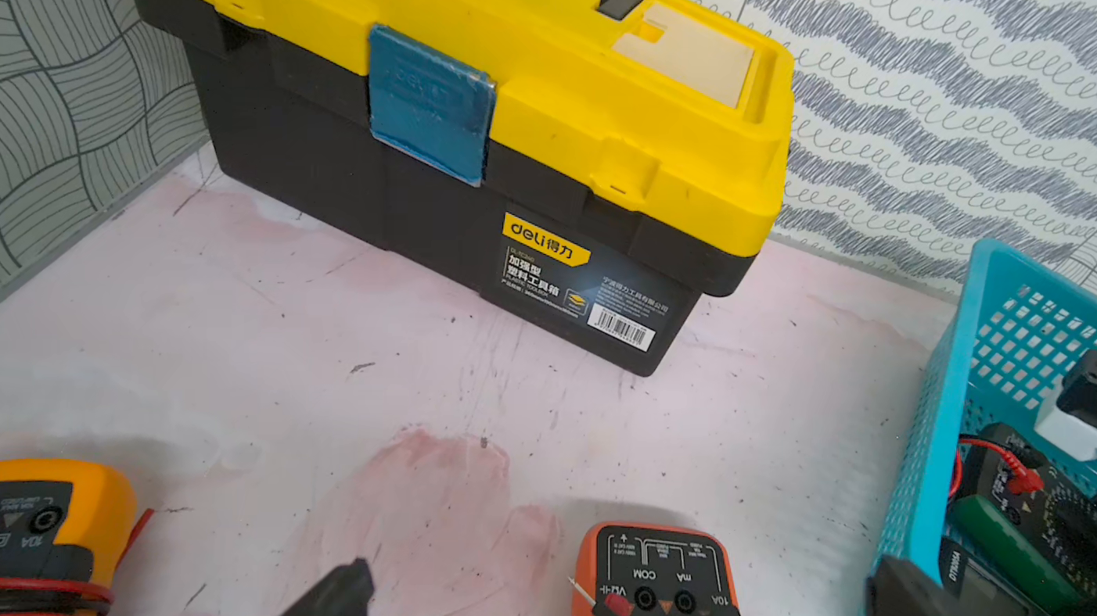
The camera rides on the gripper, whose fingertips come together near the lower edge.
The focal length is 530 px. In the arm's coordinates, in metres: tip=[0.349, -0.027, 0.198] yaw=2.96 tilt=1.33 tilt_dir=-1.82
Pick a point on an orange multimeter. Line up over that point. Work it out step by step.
Orange multimeter: at (667, 567)
Going straight down, the gripper lands: below the picture
Gap right in the picture ≈ 0.061 m
Gap up in the picture ≈ 0.070 m
Picture right, in the arm's axes = (cos(yaw), sin(yaw)) = (cos(2.96), sin(2.96)) = (-0.984, 0.181)
Picture up, in the arm's axes = (-sin(yaw), cos(yaw)) = (-0.181, -0.984)
Move = gap right × picture right + gap up × picture up = 0.061 × (-0.984, 0.181) + 0.070 × (-0.181, -0.984) = (-0.073, -0.058) m
Goal = tip + move = (0.349, -0.027) + (-0.073, -0.058) = (0.276, -0.085) m
Distance to move = √((-0.073)² + (-0.058)²) = 0.093 m
Lined up before the move (within 0.02 m)? 0.093 ≥ 0.02, so no
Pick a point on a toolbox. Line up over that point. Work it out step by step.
Toolbox: at (453, 85)
Going straight down, the gripper lands: below the picture
Gap right in the picture ≈ -0.079 m
Gap up in the picture ≈ 0.211 m
Picture right, in the arm's axes = (cos(yaw), sin(yaw)) = (cos(2.96), sin(2.96)) = (-0.984, 0.181)
Picture up, in the arm's axes = (-sin(yaw), cos(yaw)) = (-0.181, -0.984)
Move = gap right × picture right + gap up × picture up = -0.079 × (-0.984, 0.181) + 0.211 × (-0.181, -0.984) = (0.040, -0.222) m
Goal = tip + move = (0.349, -0.027) + (0.040, -0.222) = (0.389, -0.249) m
Distance to move = √(0.040² + (-0.222)²) = 0.226 m
Lined up before the move (within 0.02 m)? 0.226 ≥ 0.02, so no
